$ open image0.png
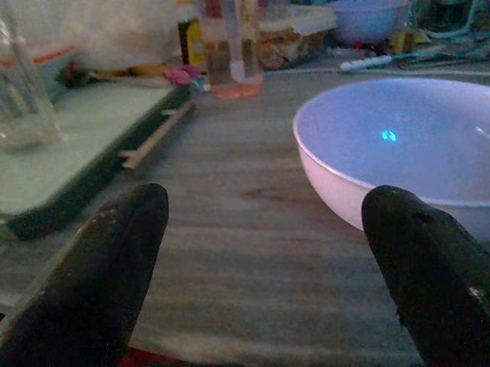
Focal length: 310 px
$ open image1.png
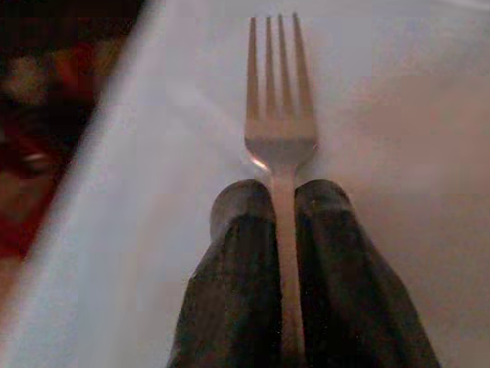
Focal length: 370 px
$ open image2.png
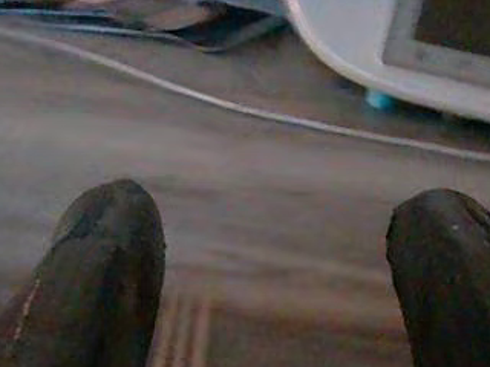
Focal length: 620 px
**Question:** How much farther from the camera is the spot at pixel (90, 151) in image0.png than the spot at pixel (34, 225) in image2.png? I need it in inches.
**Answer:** 1.8 in.

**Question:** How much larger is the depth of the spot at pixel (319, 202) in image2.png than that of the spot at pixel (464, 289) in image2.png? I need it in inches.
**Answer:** Roughly 8.0 in.

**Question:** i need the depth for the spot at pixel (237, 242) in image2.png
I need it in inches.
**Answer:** Roughly 9.6 in.

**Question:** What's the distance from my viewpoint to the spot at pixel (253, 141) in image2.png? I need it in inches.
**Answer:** Roughly 12.4 in.

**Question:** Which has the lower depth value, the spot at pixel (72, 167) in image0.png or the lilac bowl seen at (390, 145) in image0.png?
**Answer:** The lilac bowl seen at (390, 145) in image0.png.

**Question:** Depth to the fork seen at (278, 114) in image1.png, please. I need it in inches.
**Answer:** Roughly 4.8 in.

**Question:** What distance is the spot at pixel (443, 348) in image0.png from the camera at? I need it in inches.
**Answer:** Roughly 2.5 in.

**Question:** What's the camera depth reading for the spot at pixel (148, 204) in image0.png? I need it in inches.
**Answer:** Roughly 3.2 in.

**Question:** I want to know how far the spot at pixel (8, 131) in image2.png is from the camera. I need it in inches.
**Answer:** Roughly 11.5 in.

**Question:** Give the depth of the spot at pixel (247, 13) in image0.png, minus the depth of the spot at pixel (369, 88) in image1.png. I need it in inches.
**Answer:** 8.5 in.

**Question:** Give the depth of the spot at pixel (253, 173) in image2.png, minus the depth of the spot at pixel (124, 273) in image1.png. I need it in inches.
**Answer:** 7.1 in.

